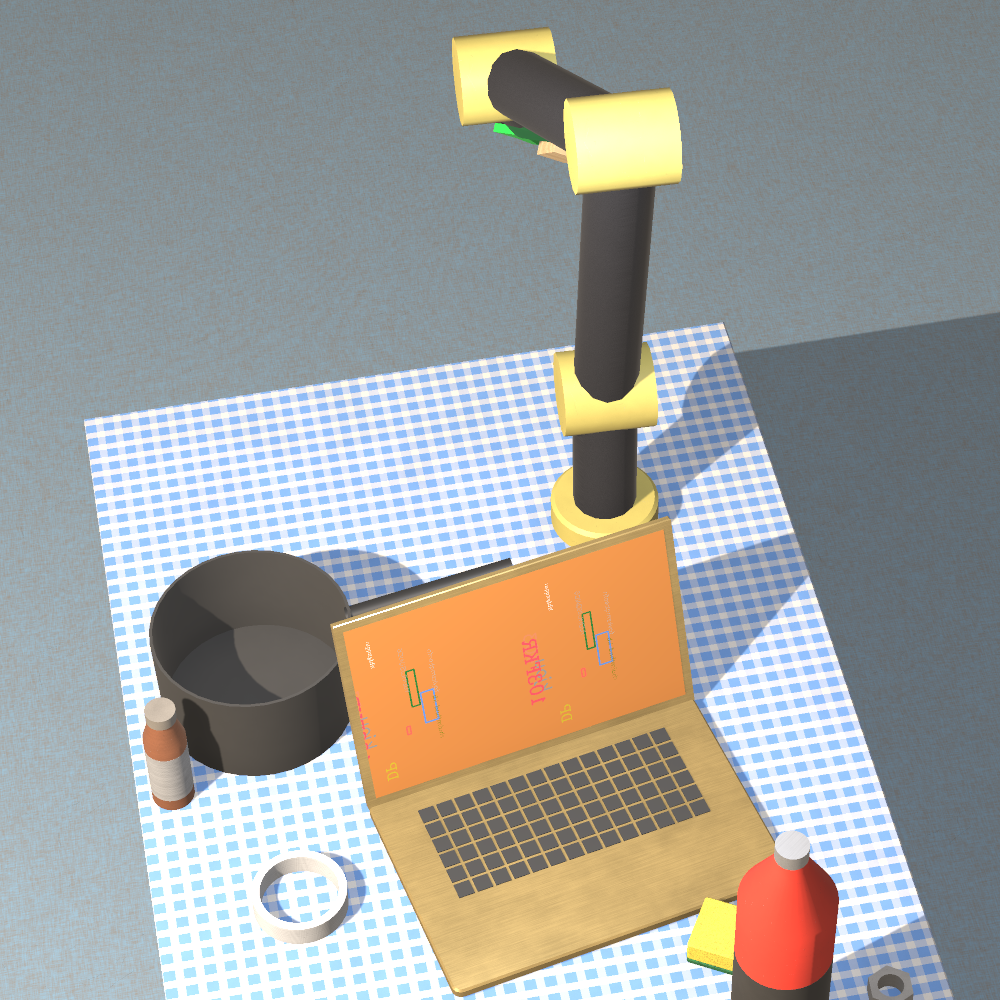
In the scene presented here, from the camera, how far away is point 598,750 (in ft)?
10.120

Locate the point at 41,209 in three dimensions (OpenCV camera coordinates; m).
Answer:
(-0.679, -0.430, 4.615)

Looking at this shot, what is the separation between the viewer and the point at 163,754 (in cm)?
299.6

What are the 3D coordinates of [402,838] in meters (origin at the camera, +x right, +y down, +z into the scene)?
(-0.095, 0.328, 3.020)

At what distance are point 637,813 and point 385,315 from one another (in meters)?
1.558

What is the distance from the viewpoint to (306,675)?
3.167 metres

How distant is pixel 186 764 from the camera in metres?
3.027

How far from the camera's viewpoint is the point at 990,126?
184.76 inches

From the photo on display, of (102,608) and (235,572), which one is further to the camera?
(102,608)

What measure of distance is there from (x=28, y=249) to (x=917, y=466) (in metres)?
1.338

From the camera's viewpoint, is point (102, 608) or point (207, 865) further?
point (102, 608)

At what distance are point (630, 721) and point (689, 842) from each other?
0.157m

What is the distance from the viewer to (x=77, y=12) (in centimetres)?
491.8

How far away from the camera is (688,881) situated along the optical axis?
9.775 ft

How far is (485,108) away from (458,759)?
0.635m

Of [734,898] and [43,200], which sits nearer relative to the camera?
[734,898]

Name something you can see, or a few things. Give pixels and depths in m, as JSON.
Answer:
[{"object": "pot", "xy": [260, 657], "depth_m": 3.184}]

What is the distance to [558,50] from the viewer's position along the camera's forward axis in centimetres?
483.2
